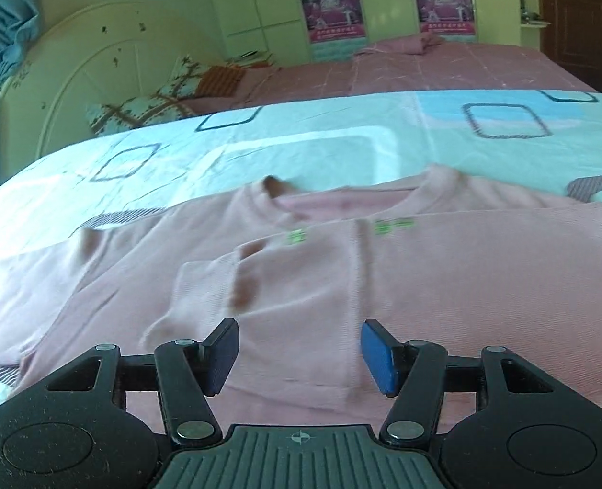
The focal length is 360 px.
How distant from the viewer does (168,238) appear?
1.086 ft

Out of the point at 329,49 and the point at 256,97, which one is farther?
the point at 329,49

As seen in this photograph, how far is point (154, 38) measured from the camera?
1.469 m

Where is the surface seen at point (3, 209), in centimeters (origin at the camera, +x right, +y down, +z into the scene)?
(-58.2, -6.6, 51.6)

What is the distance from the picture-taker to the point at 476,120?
1.299 feet

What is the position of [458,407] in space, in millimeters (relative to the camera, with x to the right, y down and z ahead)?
(76, 79, 149)

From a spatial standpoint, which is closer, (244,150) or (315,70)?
(244,150)

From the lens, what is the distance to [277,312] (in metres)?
0.229

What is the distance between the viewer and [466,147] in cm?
35.3

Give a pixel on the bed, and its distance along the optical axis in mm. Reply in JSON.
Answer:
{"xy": [349, 140], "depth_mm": 414}

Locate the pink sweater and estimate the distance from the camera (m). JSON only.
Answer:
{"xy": [469, 274], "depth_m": 0.227}

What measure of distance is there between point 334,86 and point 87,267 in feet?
4.458

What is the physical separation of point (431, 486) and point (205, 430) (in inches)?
1.58

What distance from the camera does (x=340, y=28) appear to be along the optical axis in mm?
2067

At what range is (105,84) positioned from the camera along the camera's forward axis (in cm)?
120.2

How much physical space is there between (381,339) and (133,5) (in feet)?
6.075

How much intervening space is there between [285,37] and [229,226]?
2325mm

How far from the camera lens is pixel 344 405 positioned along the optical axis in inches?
7.13

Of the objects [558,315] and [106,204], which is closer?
[558,315]
